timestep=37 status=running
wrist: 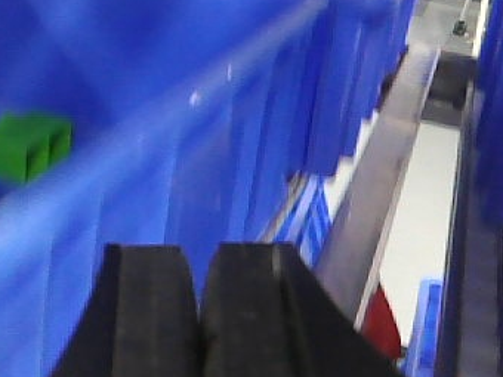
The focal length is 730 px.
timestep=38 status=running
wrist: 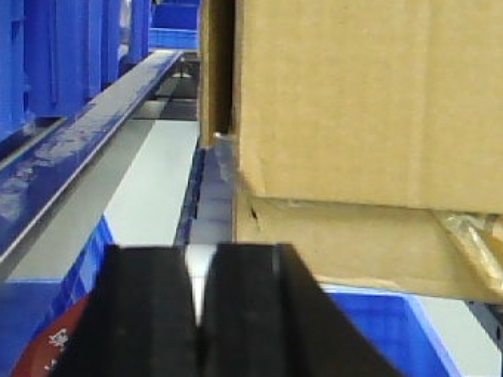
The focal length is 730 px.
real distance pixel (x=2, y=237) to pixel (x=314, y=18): 156 mm
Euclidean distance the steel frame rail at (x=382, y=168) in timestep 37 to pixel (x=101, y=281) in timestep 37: 560 mm
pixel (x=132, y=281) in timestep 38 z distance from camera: 101 mm
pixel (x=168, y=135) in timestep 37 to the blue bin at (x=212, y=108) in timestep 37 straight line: 50 mm
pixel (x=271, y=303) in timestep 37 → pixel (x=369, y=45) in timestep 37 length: 493 mm
